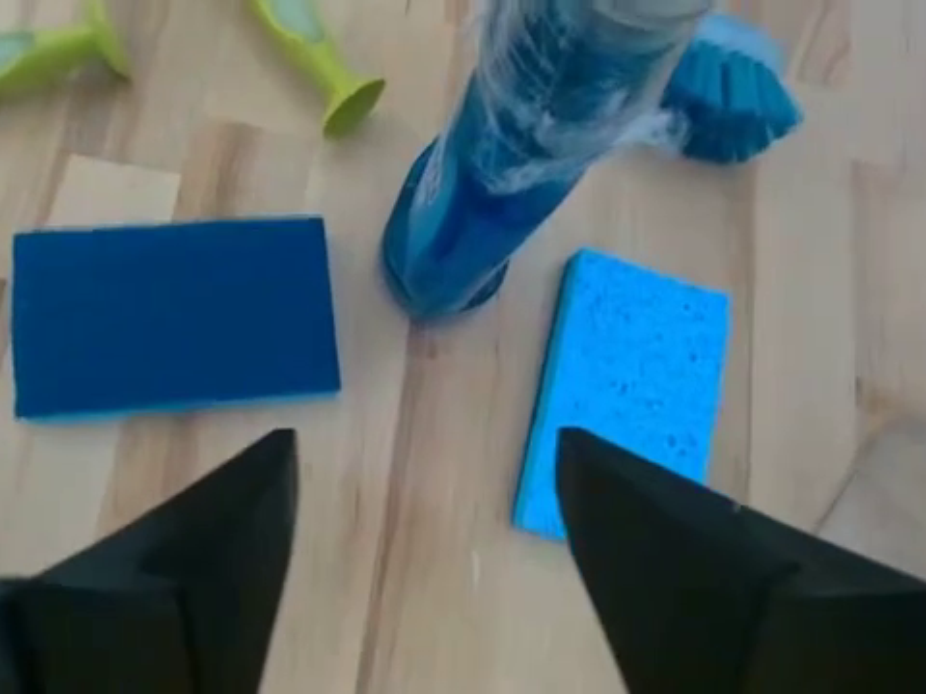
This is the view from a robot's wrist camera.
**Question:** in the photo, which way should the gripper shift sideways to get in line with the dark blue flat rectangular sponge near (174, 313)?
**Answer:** left

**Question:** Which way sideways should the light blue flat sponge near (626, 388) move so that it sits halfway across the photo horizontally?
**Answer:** left

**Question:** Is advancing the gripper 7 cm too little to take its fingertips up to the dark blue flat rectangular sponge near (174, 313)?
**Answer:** yes

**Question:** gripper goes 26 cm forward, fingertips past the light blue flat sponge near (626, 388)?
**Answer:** yes

